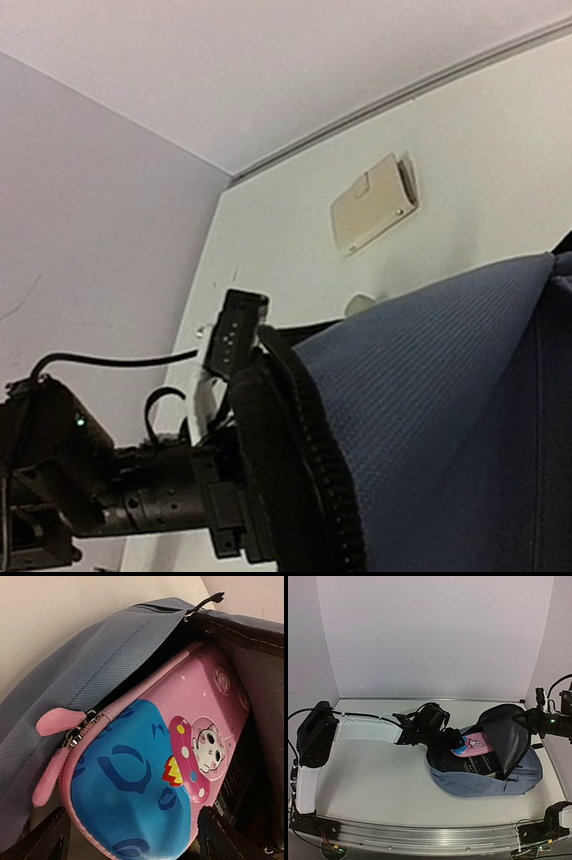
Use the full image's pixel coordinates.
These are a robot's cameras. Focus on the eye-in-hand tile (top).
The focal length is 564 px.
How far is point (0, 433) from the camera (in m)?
0.260
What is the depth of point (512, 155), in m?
0.497
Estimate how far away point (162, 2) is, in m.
0.620
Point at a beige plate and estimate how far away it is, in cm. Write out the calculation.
Location: (374, 201)
Edge pixels: (333, 237), (414, 171)
Size in the image = sqrt((414 - 333)^2 + (237 - 171)^2) = 104 px
True size: about 11.7 cm
Distance from the camera = focal length * true size / size in the image = 564 * 11.7 / 104 = 63.4 cm
